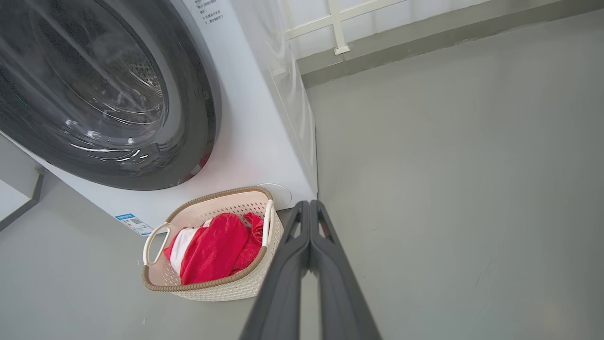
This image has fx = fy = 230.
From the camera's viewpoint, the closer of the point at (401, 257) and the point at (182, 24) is the point at (182, 24).
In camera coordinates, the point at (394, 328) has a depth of 37 cm.
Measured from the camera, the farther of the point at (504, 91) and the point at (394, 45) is the point at (394, 45).
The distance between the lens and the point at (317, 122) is 88 cm.
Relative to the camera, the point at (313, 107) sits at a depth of 98 cm.
